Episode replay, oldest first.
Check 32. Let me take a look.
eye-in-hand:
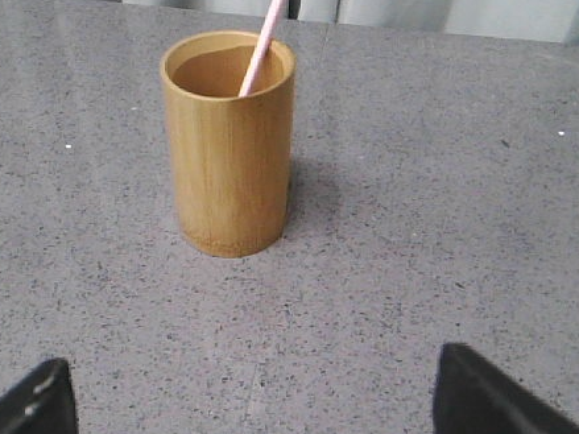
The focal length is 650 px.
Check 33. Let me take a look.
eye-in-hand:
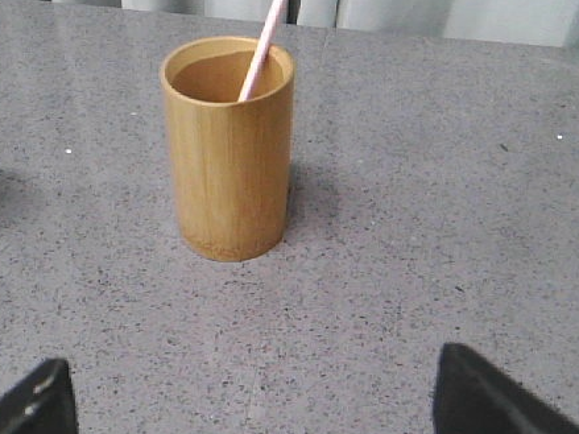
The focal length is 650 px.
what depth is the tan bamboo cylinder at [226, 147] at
about 14.8 in

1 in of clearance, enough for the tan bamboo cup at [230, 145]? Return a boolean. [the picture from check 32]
false

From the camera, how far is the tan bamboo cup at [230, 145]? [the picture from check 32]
about 14.8 in

